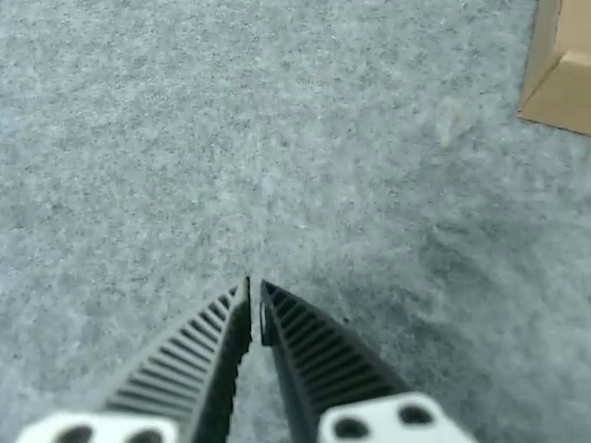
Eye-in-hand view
The point at (130, 310) appears at a camera distance of 17.7 centimetres.
From the viewpoint of this photo, the point at (386, 284) is 17.3 centimetres away.
Taking depth into account, the point at (13, 212) and the point at (547, 320) are 23.8 centimetres apart.
Between the point at (13, 212) and the point at (547, 320), the more distant from the lens is the point at (13, 212).
From the viewpoint of this photo, the point at (18, 421) is 16.7 centimetres away.
Seen from the camera, the point at (154, 304) lies at a depth of 17.7 centimetres.
